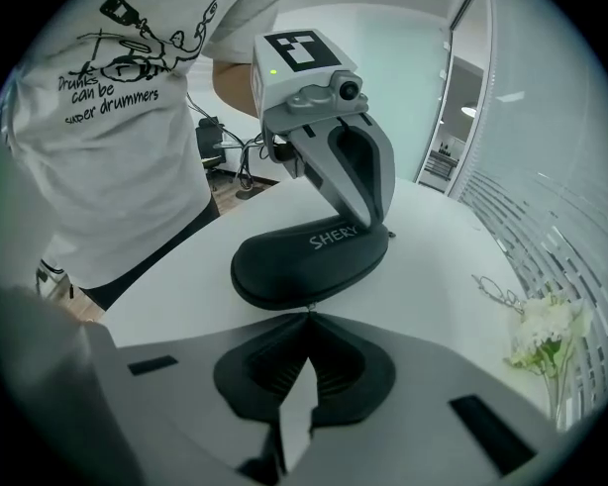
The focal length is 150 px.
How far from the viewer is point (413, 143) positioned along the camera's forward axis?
1.110 metres

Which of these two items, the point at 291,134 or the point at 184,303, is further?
the point at 184,303

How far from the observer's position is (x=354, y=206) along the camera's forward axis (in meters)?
0.106

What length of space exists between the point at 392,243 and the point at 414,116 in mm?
1672

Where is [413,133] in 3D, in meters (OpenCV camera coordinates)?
(1.063, -1.073, 1.054)

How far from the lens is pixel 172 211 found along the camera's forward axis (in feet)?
0.839

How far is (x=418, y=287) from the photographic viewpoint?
0.158 m

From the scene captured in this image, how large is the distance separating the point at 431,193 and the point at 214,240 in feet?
2.163

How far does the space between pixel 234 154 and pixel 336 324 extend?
2518mm

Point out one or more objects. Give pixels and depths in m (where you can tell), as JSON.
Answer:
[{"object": "black zip-up glasses case", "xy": [305, 259]}, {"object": "white table", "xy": [434, 247], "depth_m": 0.215}]

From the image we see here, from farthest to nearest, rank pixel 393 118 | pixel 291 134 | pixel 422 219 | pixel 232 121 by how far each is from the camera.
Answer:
pixel 232 121, pixel 393 118, pixel 422 219, pixel 291 134

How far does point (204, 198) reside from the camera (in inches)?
12.49

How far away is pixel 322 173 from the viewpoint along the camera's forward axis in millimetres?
106

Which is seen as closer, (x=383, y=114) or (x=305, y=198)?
(x=305, y=198)

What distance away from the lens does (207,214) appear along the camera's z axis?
0.336 meters

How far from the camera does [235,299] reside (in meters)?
0.150

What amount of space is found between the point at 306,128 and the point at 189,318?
21.7 cm

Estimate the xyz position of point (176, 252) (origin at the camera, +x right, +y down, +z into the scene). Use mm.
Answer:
(-202, 16, 197)
